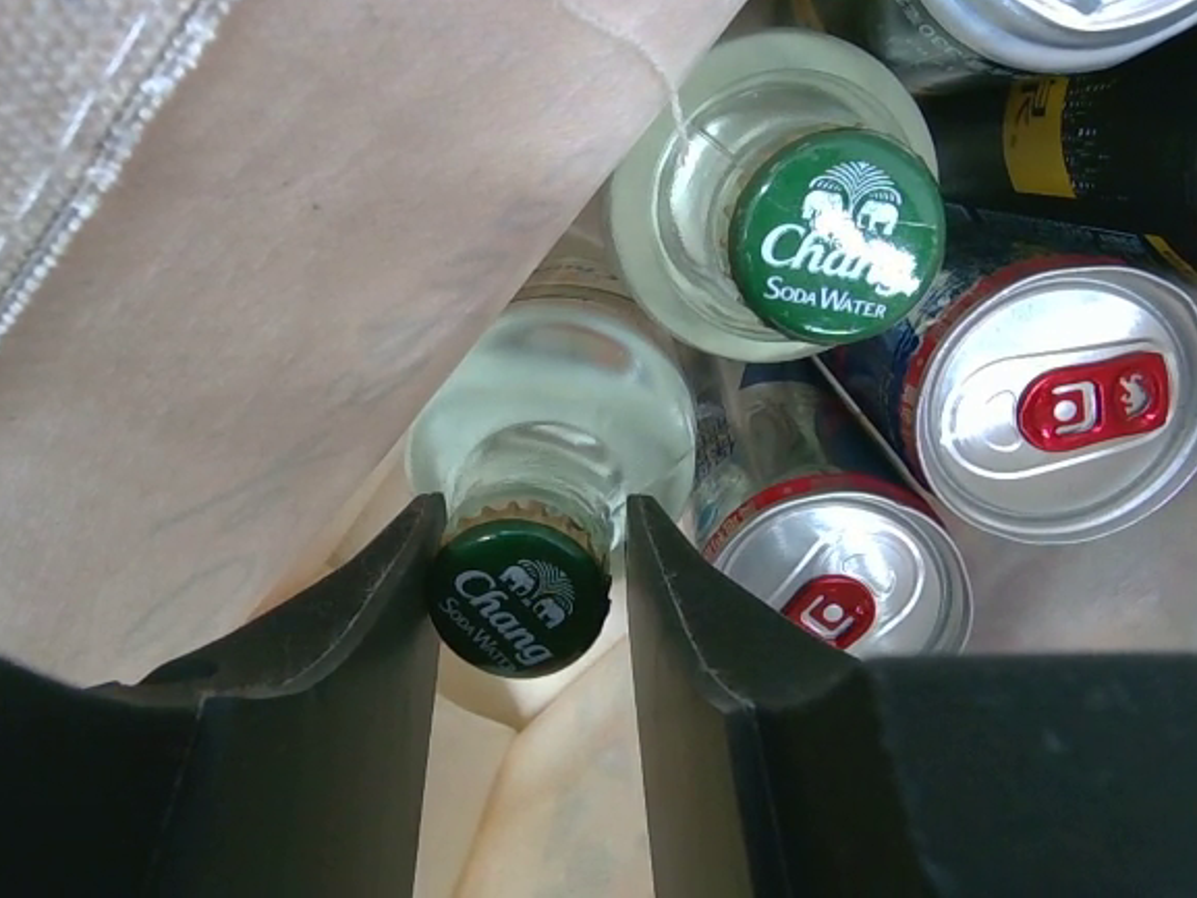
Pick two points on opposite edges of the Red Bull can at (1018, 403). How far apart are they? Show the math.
True span: about 4.9 cm
Edge pixels: (936, 497), (1137, 270)
Span in pixels = sqrt((1137 - 936)^2 + (497 - 270)^2) = 303 px
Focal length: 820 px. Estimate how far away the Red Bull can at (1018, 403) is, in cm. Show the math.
Distance from the camera = focal length * true span / span in pixels = 820 * 4.9 / 303 = 13.3 cm
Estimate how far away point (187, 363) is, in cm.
7.8
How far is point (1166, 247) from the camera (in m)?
0.133
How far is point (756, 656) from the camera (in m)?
0.076
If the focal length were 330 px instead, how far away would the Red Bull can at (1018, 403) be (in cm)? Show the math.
Distance from the camera = focal length * true span / span in pixels = 330 * 4.9 / 303 = 5.3 cm
